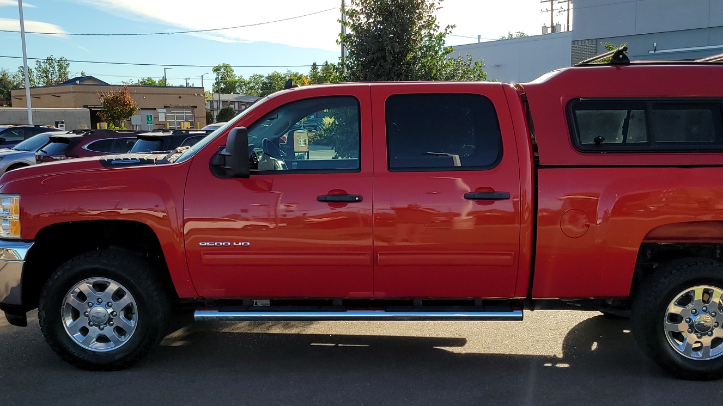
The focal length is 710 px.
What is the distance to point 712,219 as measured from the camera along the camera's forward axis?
4.74 m

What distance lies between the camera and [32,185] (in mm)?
5210

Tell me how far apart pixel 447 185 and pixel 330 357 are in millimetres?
1706

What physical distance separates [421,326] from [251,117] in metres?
2.57

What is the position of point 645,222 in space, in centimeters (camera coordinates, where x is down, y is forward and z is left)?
(14, 477, -197)

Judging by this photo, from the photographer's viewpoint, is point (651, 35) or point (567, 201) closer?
point (567, 201)

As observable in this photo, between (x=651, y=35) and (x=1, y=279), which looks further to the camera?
(x=651, y=35)

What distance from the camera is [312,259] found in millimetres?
4997

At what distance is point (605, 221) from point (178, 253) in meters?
3.00

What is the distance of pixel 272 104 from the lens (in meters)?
5.19

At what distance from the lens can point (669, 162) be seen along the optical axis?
477 centimetres

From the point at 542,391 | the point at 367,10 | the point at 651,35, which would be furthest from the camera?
the point at 651,35

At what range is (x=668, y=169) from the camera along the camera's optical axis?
15.6ft

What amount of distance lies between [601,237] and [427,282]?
4.09ft

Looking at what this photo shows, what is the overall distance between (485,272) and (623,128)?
1.41m

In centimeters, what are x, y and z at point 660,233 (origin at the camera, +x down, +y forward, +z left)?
(21, 490, -213)

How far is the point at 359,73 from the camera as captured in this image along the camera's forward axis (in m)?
12.9

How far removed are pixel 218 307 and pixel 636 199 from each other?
3.10 m

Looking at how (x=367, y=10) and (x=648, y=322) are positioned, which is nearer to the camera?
(x=648, y=322)

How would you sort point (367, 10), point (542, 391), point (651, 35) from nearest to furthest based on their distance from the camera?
point (542, 391) → point (367, 10) → point (651, 35)

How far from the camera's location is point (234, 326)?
21.5 feet

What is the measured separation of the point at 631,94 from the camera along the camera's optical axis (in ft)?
16.1

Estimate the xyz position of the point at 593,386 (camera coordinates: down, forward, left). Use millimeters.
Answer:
(1270, 4773, -1608)
